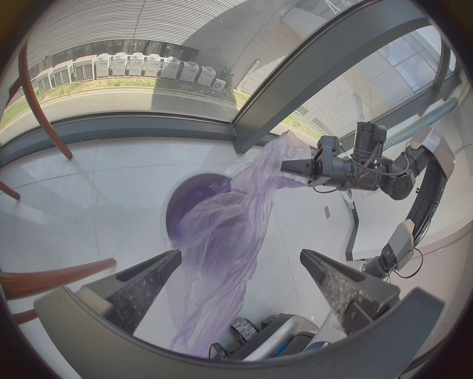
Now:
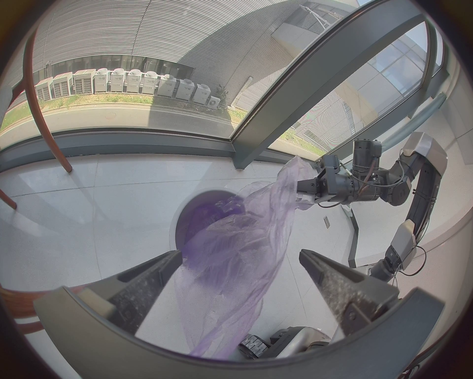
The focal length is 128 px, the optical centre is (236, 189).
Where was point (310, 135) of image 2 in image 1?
[318, 123]
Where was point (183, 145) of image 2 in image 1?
[184, 128]
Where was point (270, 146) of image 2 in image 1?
[272, 131]
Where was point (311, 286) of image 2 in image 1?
[306, 275]
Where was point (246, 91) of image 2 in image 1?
[250, 74]
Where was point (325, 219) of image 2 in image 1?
[325, 209]
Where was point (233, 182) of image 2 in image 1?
[233, 166]
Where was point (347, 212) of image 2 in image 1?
[348, 204]
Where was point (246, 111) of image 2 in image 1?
[251, 94]
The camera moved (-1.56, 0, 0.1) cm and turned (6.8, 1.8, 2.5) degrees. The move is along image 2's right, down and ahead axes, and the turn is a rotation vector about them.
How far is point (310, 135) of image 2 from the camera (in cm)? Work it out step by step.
Match in image 1: (318, 123)
Lens distortion: too large to triangulate
Depth ≈ 91.4 cm
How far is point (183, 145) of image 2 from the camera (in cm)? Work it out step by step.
Match in image 1: (184, 128)
Lens distortion: too large to triangulate
Depth ≈ 50.6 cm
